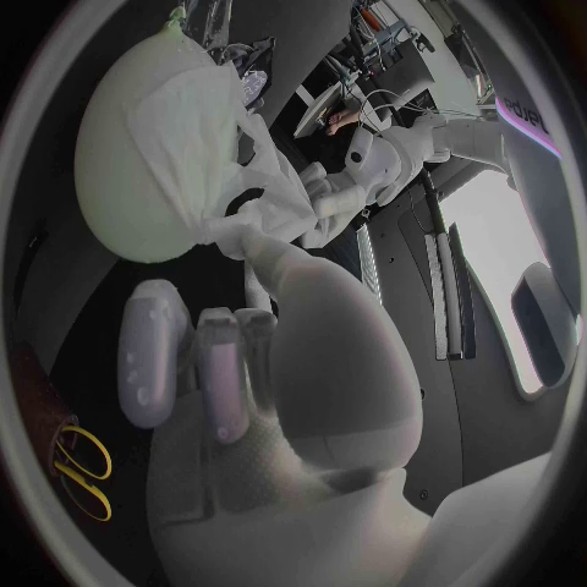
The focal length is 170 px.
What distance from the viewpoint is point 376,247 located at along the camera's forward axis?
2173 mm

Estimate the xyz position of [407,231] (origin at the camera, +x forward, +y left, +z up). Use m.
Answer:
(1.726, -1.522, 0.629)

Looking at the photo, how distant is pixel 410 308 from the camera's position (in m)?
1.325

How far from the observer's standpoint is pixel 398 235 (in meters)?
1.867

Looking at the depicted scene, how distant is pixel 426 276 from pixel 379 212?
5.062 feet

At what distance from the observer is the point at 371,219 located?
2.585 m

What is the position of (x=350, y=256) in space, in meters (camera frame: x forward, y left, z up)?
(2.070, -0.814, 0.392)

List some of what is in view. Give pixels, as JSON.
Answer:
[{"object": "scissors", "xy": [98, 495]}, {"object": "mask", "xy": [213, 116]}, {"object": "balloon", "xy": [118, 182]}]

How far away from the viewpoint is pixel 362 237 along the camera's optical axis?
257.1 centimetres

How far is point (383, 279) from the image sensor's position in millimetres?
1798

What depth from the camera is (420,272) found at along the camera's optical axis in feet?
4.496

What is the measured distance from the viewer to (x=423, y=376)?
0.962 meters

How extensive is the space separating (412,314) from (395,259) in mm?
691
